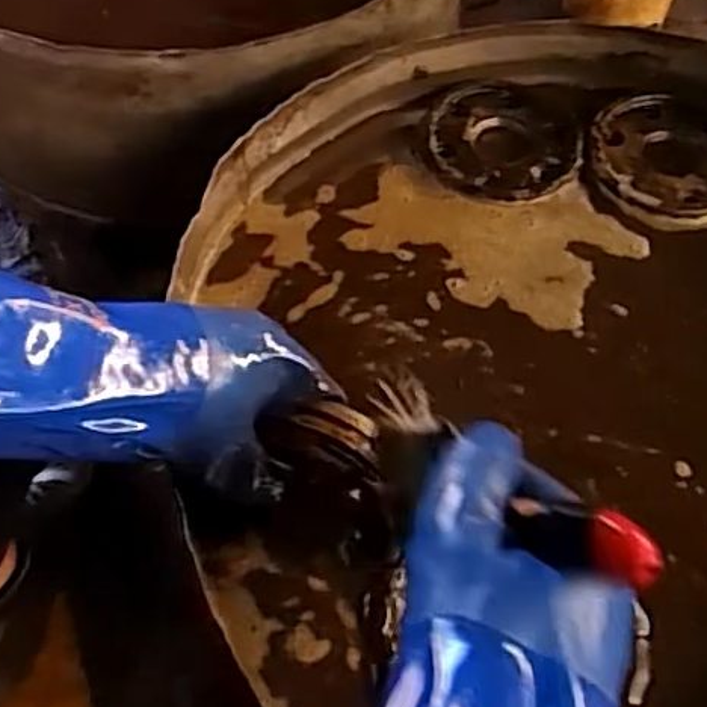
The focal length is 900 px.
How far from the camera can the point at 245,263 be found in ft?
1.99

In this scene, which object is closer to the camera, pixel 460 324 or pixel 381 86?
pixel 460 324

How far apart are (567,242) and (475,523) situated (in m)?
0.33

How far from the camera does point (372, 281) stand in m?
0.60

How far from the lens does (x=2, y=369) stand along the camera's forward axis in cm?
38.1

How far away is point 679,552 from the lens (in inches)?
19.94

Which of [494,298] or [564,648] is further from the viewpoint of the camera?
[494,298]

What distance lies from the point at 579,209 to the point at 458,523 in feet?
1.17

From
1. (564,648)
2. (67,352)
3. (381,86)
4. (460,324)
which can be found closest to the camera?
(564,648)

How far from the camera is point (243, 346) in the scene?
0.45 meters

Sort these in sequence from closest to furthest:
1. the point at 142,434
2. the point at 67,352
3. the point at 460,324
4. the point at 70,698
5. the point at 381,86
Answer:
the point at 67,352, the point at 142,434, the point at 460,324, the point at 381,86, the point at 70,698

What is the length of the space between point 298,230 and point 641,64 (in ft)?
0.95

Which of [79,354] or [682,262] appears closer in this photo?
[79,354]

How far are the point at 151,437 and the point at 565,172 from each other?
1.177 ft

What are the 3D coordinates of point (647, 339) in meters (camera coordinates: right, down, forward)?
(0.186, -0.010, 0.570)

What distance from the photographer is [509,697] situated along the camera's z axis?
0.29 m

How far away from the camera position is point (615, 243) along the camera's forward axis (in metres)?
0.61

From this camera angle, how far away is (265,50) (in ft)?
2.10

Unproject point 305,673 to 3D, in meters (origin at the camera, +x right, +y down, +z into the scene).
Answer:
(-0.024, 0.161, 0.476)

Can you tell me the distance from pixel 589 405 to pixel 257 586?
221 mm

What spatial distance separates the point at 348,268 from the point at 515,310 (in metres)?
0.12

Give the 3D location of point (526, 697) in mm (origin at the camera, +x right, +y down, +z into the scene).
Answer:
(54, 106, 293)

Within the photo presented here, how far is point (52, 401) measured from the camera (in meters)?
0.39
